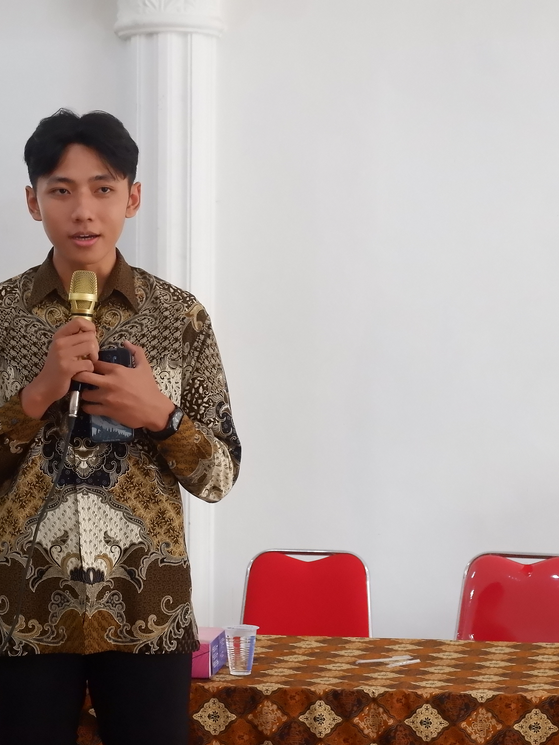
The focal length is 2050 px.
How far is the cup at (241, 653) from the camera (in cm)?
423.2
